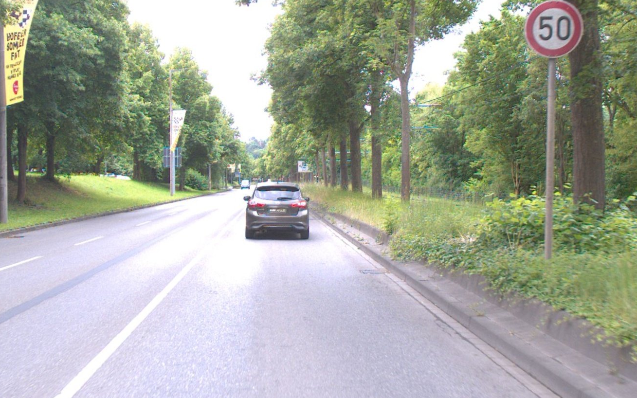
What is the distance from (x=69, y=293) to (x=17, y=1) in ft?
44.5

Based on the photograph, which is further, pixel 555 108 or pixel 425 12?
pixel 555 108

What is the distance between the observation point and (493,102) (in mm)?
58495

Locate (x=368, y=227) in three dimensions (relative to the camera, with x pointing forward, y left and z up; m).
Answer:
(21.37, -1.35, -0.73)

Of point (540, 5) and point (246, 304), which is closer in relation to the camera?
point (540, 5)

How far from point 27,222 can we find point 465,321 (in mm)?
21281

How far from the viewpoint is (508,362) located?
685cm

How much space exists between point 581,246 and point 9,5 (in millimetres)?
17553

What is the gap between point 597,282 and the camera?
740cm

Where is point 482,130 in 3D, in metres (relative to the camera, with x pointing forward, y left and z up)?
(68.58, -14.23, 5.68)

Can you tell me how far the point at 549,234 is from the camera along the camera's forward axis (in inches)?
456

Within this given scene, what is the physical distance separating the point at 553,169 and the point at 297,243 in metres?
36.8

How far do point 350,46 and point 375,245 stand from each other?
54.7 feet

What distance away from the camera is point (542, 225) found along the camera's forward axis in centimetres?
1192

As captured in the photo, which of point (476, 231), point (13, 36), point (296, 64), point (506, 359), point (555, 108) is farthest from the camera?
point (555, 108)

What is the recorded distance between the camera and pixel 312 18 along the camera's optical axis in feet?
115

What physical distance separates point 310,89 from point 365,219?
52.9 feet

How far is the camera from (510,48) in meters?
54.4

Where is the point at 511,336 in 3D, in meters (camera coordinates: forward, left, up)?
(7.38, -1.79, -1.21)

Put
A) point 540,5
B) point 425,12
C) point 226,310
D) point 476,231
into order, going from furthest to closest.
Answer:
point 425,12 > point 476,231 > point 226,310 > point 540,5

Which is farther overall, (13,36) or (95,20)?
(95,20)

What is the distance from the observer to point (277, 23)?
3444cm

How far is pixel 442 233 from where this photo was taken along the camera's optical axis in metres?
13.6
